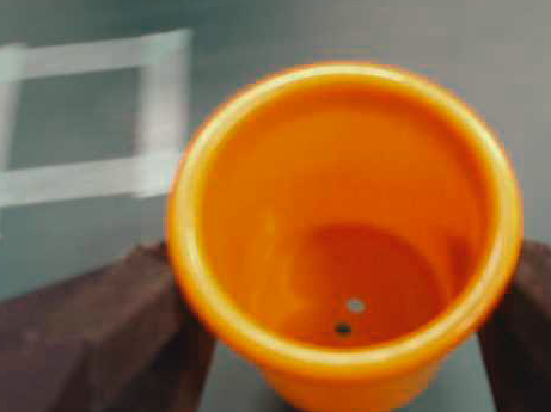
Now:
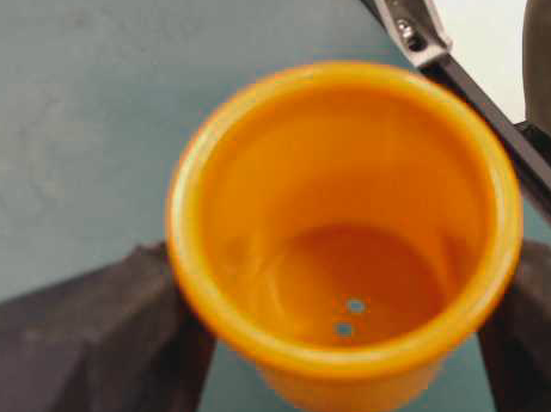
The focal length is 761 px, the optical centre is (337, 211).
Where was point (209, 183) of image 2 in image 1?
moved
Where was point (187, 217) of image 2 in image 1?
moved
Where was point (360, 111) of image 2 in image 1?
moved
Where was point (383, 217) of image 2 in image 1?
moved
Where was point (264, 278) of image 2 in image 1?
moved
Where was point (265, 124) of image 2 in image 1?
moved
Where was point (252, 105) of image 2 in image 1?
moved
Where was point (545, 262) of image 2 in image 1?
on the gripper
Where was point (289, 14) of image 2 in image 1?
out of view
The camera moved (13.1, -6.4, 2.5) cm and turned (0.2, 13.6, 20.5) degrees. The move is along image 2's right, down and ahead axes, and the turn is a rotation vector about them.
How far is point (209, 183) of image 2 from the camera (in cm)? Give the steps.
Same point in image 1: it moved, so can't triangulate
Depth by eye ~ 13.1 cm
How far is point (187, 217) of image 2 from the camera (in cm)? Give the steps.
Same point in image 1: it moved, so can't triangulate
Depth by eye ~ 12.2 cm
